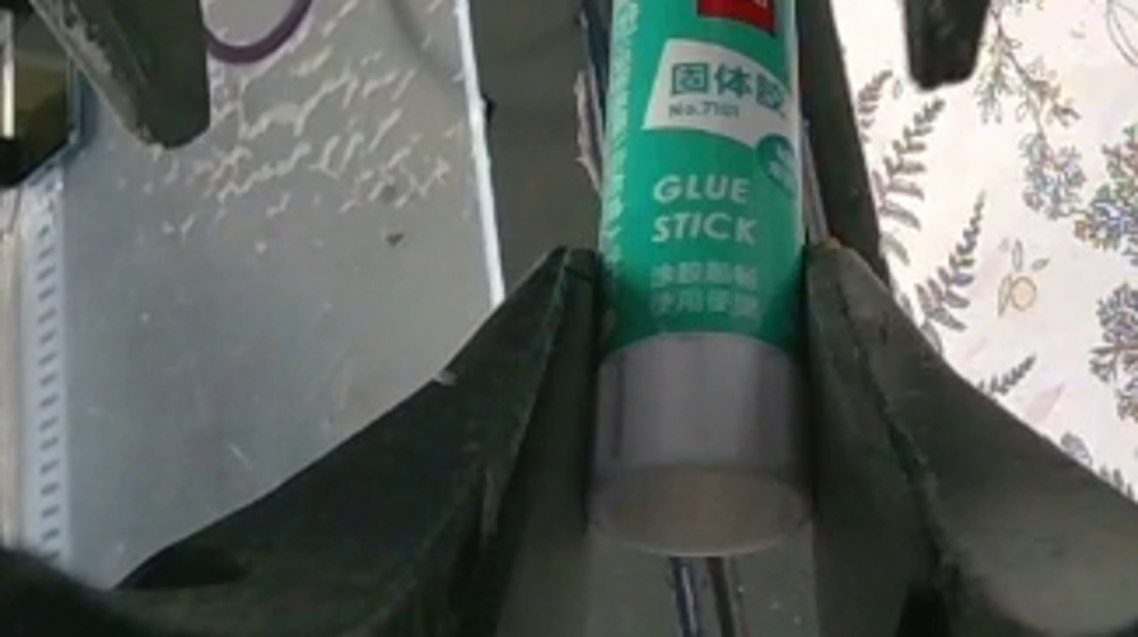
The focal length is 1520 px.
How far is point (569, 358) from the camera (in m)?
0.118
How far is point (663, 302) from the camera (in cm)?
13.2
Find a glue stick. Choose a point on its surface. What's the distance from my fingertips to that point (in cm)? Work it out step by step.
Where the fingertips would meet: at (703, 284), depth: about 14.9 cm
Glue stick: at (702, 446), depth: about 12.3 cm
Ahead = object depth - fingertip depth = 12.3 - 14.9 = -2.6 cm
Right of the fingertips: about 0.0 cm
Down from the fingertips: about 1.0 cm
Distance = sqrt(ahead^2 + right^2 + down^2) = sqrt((-2.6)^2 + 0.0^2 + 1.0^2) = 2.8 cm
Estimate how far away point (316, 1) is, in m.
0.625
